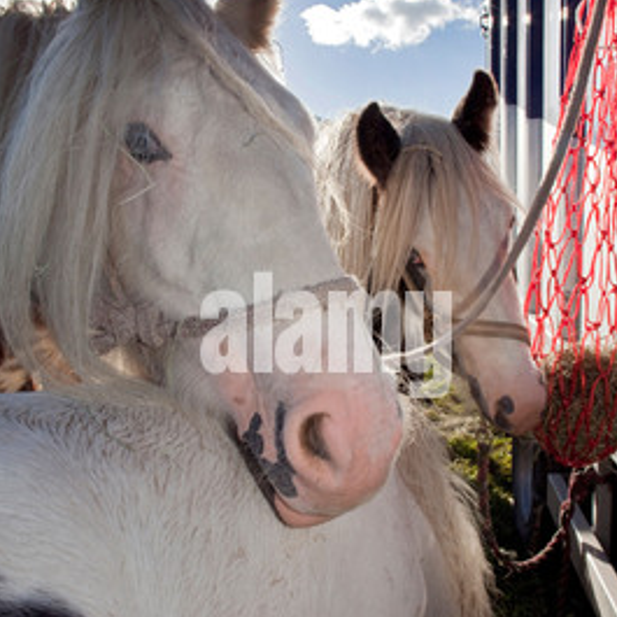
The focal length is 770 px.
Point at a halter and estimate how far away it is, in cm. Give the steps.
Pixel: (166, 329)
Edge pixels: (94, 329), (359, 287)
Size in pixels = sqrt((359 - 94)**2 + (329 - 287)**2) = 268 px
True size ~ 27.7 cm
Distance = focal length * true size / size in pixels = 770 * 27.7 / 268 = 79.6 cm
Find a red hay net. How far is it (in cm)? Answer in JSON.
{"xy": [601, 231], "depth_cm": 121.7}
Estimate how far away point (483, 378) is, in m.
1.217
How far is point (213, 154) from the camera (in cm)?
74.2
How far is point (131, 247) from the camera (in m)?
0.765
